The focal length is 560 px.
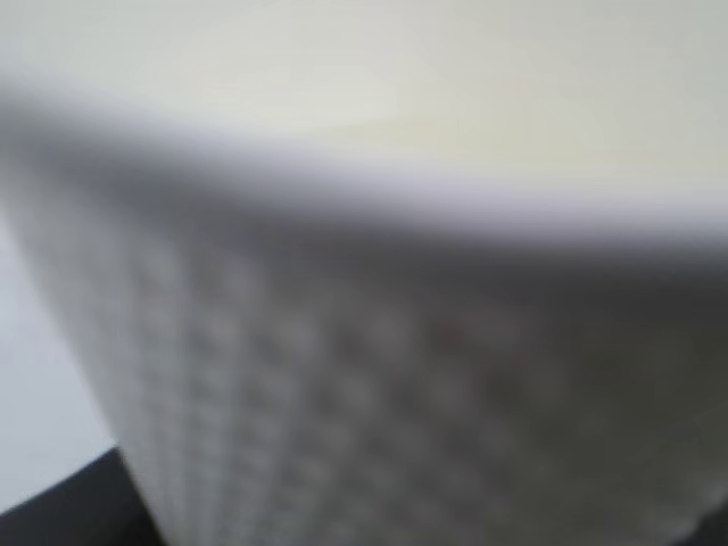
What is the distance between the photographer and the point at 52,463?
251mm

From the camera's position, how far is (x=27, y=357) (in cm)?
30.3

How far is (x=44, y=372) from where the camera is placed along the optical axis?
0.966 ft

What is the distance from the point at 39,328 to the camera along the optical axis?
322mm
